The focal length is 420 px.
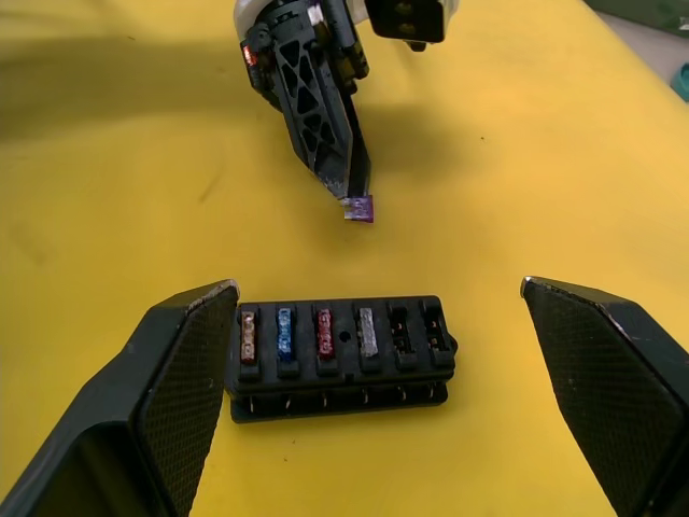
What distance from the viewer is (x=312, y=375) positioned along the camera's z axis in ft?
0.521

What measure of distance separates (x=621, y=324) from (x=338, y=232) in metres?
0.162

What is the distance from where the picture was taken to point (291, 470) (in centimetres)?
16.3

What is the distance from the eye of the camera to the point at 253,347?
0.155m

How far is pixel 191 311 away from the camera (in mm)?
76

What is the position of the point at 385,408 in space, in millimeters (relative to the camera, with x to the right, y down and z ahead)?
(17, 64, 175)

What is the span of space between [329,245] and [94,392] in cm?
16.3

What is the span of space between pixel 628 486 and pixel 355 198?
17.4 centimetres

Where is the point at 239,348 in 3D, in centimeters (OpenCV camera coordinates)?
(-4.0, 3.5, 15.8)

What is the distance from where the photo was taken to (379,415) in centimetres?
18.0

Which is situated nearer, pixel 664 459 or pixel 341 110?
pixel 664 459

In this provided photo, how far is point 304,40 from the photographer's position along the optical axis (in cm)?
18.8

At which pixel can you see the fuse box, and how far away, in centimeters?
(338, 354), 16.4 centimeters

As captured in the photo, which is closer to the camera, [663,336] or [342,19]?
[663,336]

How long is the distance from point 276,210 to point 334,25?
0.307ft

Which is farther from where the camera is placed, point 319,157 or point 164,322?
point 319,157

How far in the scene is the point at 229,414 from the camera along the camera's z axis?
0.171 m

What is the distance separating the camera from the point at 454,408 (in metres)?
0.185
